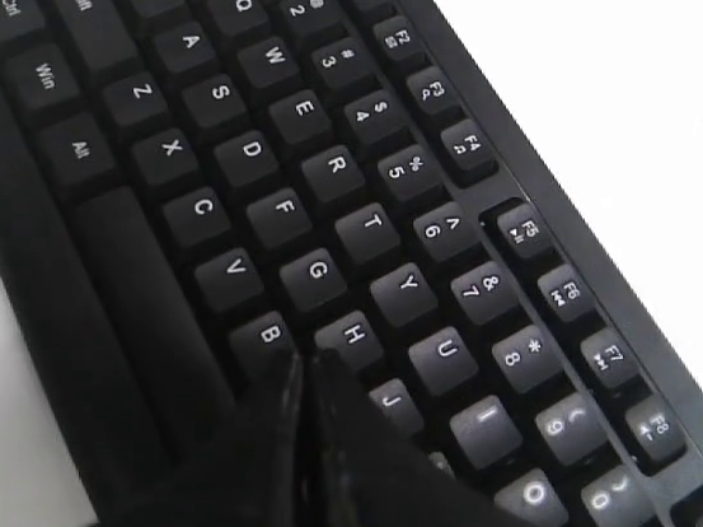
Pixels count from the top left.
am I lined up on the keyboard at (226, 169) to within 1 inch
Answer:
nope
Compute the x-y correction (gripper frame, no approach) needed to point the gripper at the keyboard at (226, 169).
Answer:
1.9 centimeters left and 3.6 centimeters up
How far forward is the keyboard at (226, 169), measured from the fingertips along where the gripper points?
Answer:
6.3 centimeters
